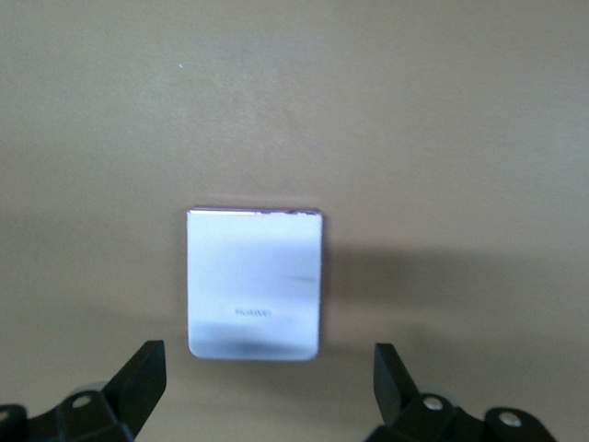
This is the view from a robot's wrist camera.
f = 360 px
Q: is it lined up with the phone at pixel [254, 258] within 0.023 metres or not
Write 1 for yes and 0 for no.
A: 0
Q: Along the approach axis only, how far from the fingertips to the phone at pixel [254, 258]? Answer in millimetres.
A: About 39 millimetres
